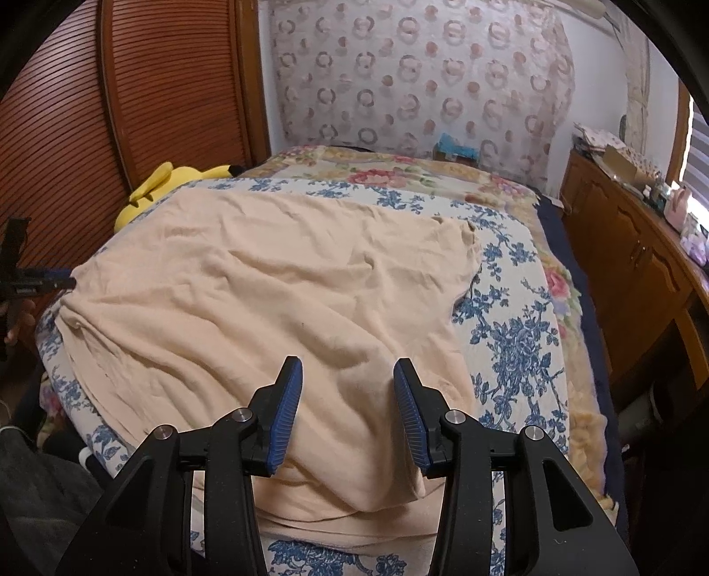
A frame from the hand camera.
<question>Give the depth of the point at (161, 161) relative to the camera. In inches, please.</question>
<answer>Looks like 31.4 in.</answer>
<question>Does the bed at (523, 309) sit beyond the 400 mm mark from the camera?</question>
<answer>no</answer>
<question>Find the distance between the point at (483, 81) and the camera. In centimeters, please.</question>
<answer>Maybe 128.2 cm.</answer>
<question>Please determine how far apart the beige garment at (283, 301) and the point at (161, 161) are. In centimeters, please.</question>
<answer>The distance is about 102.9 cm.</answer>
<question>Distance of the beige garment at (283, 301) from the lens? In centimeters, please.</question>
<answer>Maybe 22.7 cm.</answer>
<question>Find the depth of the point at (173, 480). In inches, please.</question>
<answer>Roughly 1.9 in from the viewpoint.</answer>
